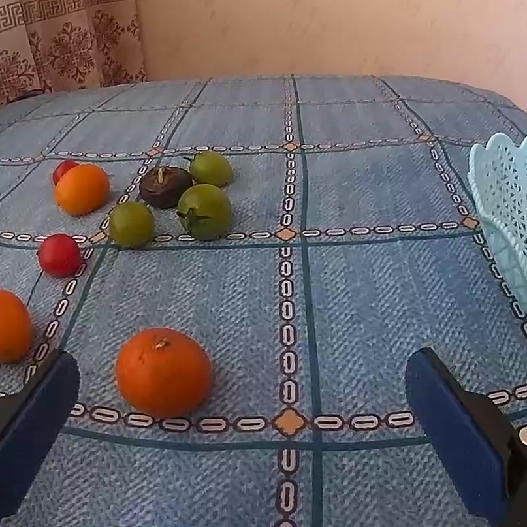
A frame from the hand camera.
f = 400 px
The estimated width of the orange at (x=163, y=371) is 3.9 cm.
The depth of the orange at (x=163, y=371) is 14.3 cm.
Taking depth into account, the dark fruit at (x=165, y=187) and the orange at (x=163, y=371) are 16.0 cm apart.
